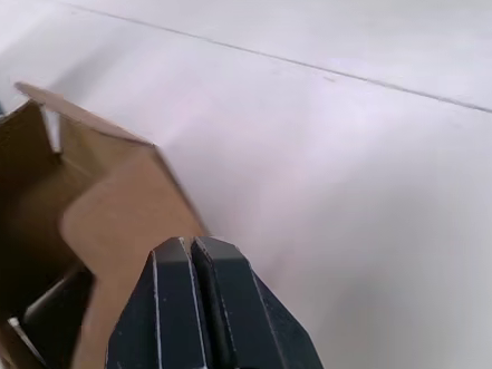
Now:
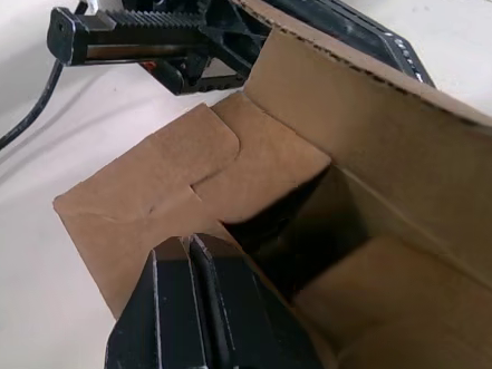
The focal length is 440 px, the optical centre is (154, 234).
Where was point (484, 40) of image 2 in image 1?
[250, 90]
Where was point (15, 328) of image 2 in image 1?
out of view
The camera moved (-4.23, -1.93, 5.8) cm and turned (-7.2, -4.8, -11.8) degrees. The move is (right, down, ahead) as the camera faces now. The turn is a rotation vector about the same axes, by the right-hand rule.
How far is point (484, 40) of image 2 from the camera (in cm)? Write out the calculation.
Match in image 1: (250, 90)
Lens distortion: too large to triangulate
Estimated depth ≈ 18.4 cm
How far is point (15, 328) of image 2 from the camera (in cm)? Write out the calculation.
Match in image 1: out of view, so can't triangulate
Estimated depth ≈ 16.5 cm
